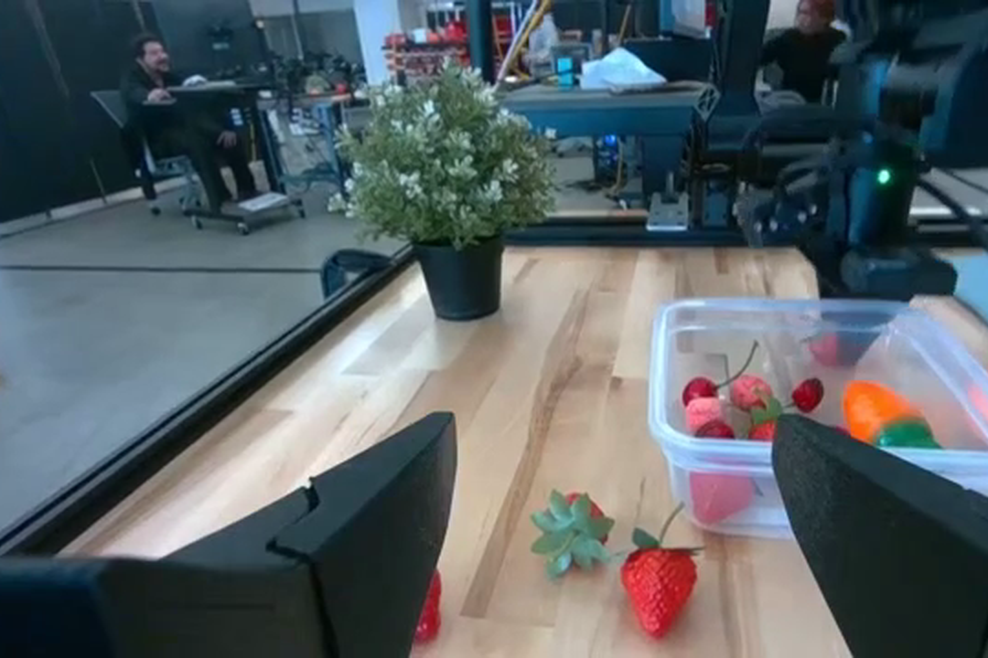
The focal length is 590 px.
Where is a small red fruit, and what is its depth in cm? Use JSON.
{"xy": [698, 390], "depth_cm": 35.9}
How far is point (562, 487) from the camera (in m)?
0.34
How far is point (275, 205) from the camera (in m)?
3.71
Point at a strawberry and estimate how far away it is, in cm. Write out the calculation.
Position in the image: (657, 574)
Edge pixels: (625, 586), (694, 563)
Size in the image = √((694 − 625)² + (586 − 563)²) = 73 px
Physical size ≈ 3.2 cm
Depth = focal length × physical size ÷ size in the image = 590 × 3.2 ÷ 73 = 25.9 cm
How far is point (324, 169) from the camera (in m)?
4.05
